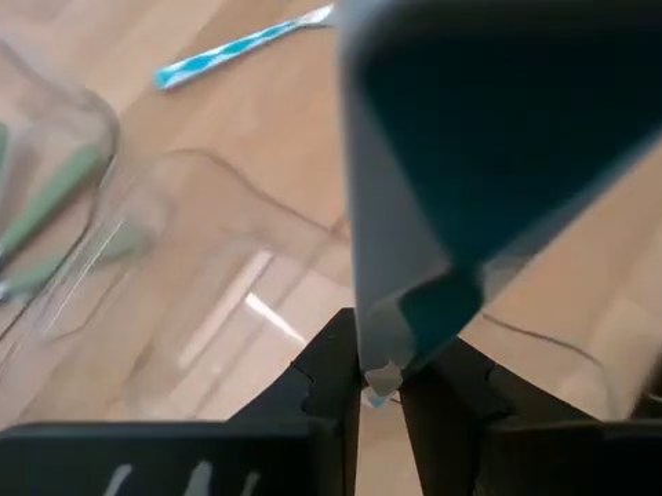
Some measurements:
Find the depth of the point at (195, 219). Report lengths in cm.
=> Depth: 32.5 cm.
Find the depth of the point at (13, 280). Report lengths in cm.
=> Depth: 31.7 cm.
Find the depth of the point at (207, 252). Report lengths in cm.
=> Depth: 31.8 cm.
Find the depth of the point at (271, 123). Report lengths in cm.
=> Depth: 34.1 cm.
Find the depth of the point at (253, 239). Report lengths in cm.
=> Depth: 31.9 cm.
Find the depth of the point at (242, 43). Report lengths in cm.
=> Depth: 35.7 cm.
